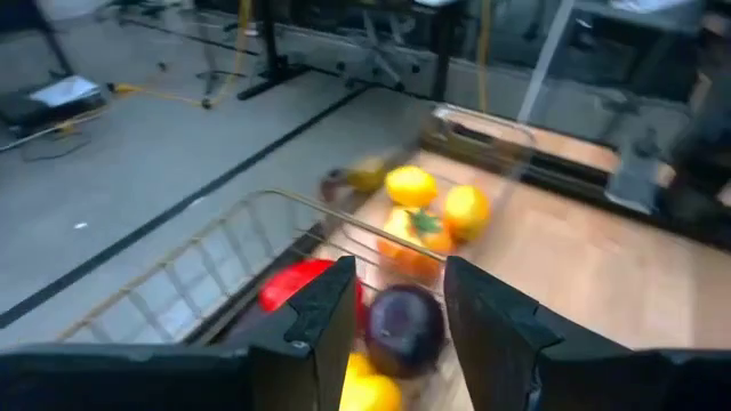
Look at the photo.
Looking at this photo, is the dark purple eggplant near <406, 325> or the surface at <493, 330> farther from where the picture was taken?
the dark purple eggplant near <406, 325>
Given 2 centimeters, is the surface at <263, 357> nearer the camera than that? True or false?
false
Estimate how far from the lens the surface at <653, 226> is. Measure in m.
approximately 0.471 meters
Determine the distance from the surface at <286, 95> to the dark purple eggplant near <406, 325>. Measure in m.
approximately 2.631 meters
